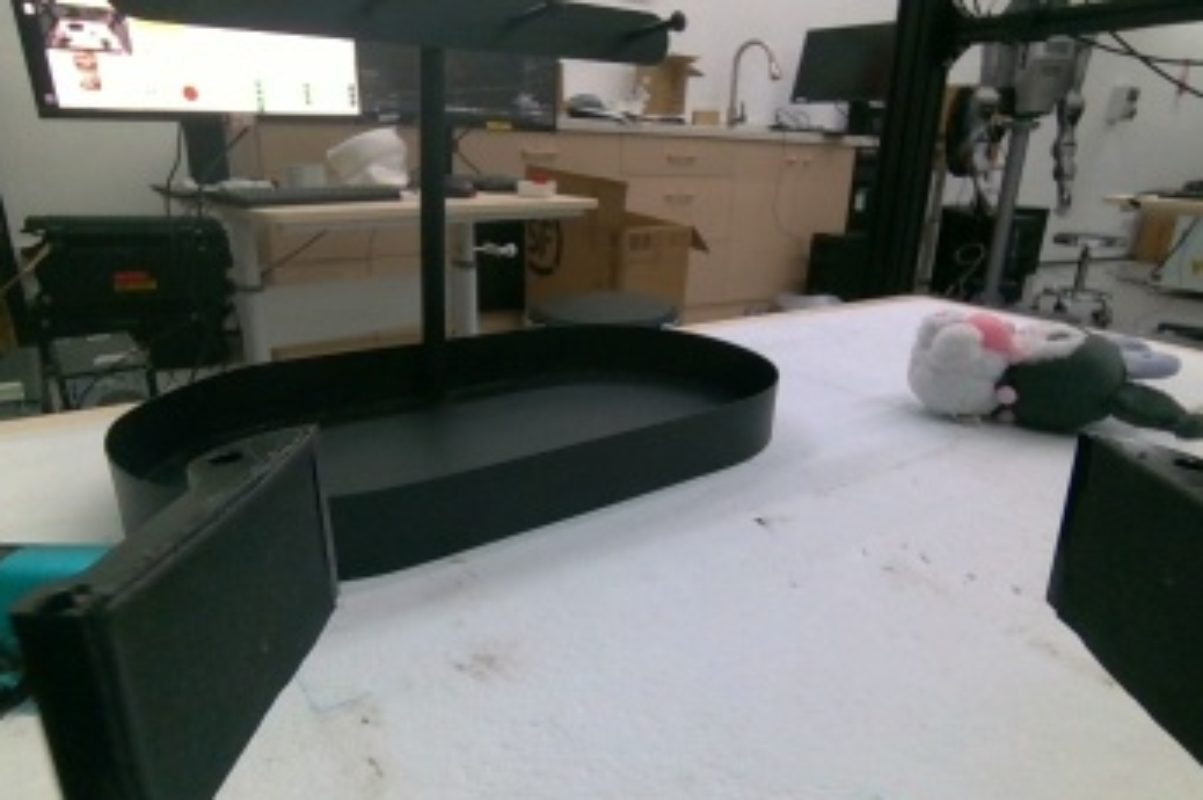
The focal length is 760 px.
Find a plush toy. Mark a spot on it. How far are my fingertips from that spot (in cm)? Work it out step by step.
Where the fingertips would meet: pixel (685, 458), depth ≈ 11.2 cm
Plush toy: pixel (1041, 373), depth ≈ 38.0 cm
Ahead = object depth − fingertip depth = 38.0 − 11.2 = 26.8 cm
Right of the fingertips ≈ 20.7 cm
Down from the fingertips ≈ -2.7 cm
Straight-line distance = √(ahead² + right² + down²) = √(26.8² + 20.7² + (-2.7)²) = 34.0 cm
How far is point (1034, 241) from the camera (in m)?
3.926
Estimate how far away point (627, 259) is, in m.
2.365
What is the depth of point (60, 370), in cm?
140.3
